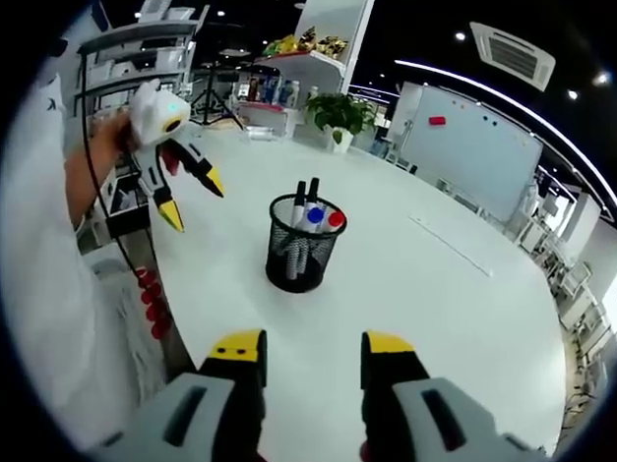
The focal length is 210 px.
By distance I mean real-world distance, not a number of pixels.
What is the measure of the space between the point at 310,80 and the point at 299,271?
1.424 m

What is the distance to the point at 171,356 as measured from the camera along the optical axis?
25.8 centimetres

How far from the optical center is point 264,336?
3.81 inches

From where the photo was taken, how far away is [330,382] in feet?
0.546

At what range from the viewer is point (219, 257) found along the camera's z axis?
0.912ft

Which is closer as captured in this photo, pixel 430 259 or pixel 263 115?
pixel 430 259

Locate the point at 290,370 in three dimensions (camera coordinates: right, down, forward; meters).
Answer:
(-0.019, 0.138, 0.172)

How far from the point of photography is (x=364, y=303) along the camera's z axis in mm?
262

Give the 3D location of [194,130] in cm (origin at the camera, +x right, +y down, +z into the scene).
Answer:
(-65.5, -57.4, 95.1)

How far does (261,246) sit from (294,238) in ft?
0.410

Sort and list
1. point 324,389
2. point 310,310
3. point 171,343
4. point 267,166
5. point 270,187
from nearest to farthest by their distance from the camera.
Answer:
1. point 324,389
2. point 310,310
3. point 171,343
4. point 270,187
5. point 267,166

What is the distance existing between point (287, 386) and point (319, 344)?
61 mm

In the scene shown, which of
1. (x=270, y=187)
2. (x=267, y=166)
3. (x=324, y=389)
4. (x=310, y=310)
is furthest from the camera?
(x=267, y=166)

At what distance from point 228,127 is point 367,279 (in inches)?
46.81

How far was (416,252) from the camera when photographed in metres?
0.392

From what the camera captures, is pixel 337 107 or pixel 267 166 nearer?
pixel 267 166

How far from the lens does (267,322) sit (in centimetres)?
21.3

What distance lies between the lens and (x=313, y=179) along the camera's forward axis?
258mm

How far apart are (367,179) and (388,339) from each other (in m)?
0.696

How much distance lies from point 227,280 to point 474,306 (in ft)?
1.415

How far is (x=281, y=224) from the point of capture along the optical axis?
20.4 centimetres

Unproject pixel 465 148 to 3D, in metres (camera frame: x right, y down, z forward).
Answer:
(0.956, -0.510, 0.923)

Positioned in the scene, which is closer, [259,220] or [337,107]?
[259,220]
